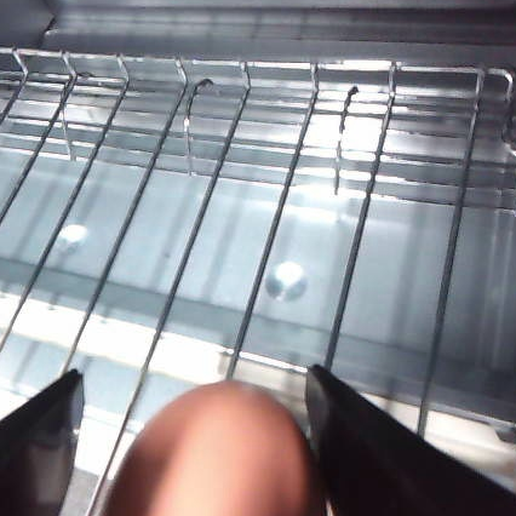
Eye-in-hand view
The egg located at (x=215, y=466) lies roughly 3.1 cm from the fingertips.
